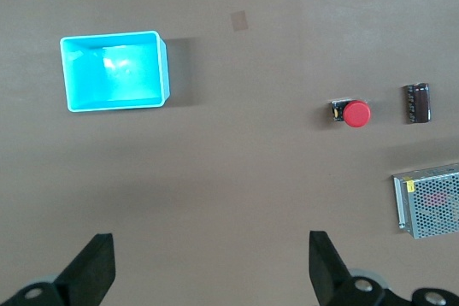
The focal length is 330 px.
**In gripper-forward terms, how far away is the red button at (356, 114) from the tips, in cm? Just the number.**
31.1

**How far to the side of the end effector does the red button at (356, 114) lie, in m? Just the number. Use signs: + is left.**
-0.183

